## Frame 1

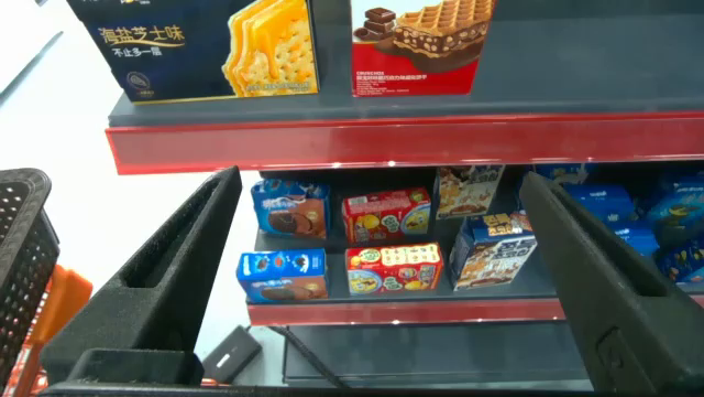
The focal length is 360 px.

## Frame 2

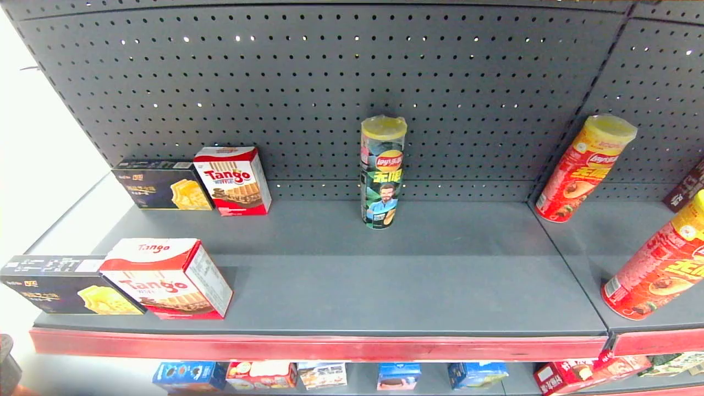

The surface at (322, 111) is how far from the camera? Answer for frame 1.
11.0 inches
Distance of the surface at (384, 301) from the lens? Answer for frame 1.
22.9 inches
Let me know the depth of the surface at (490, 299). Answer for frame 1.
22.9 inches
